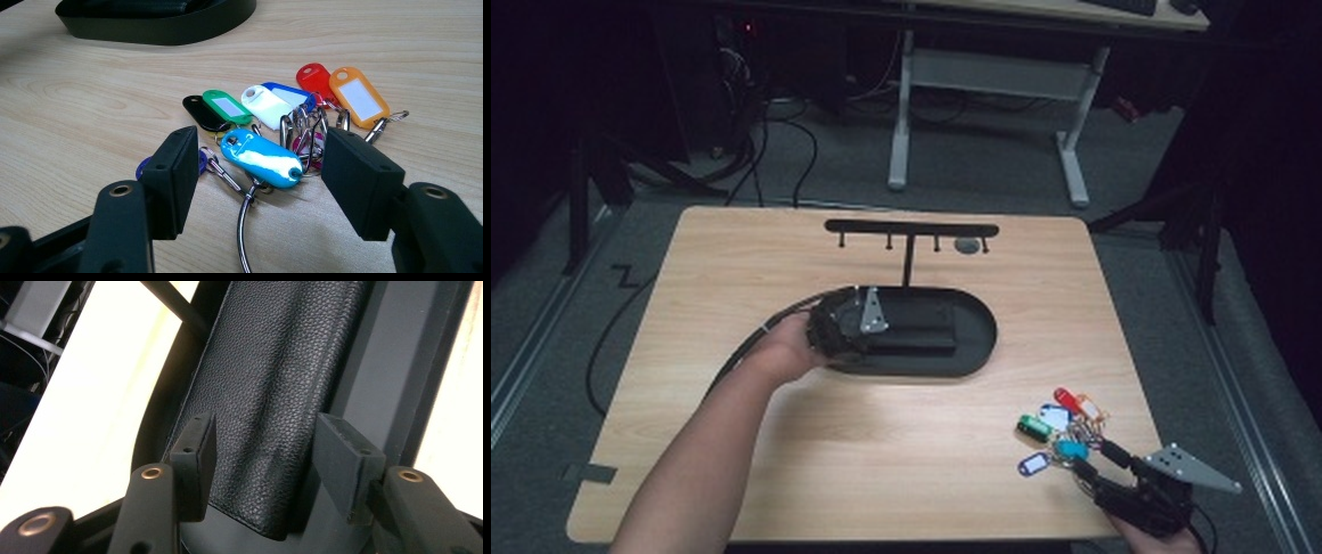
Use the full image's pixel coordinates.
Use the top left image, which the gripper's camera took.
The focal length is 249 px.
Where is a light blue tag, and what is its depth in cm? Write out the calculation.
Position in the image: (262, 158)
Edges: (223, 137), (300, 178)
Apparent span = sqrt((300 - 223)**2 + (178 - 137)**2) = 87 px
Real span ~ 4.7 cm
Depth = focal length * real span / apparent span = 249 * 4.7 / 87 = 13.5 cm
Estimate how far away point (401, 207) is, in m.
0.067
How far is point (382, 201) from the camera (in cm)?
7.2
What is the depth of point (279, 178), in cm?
12.8
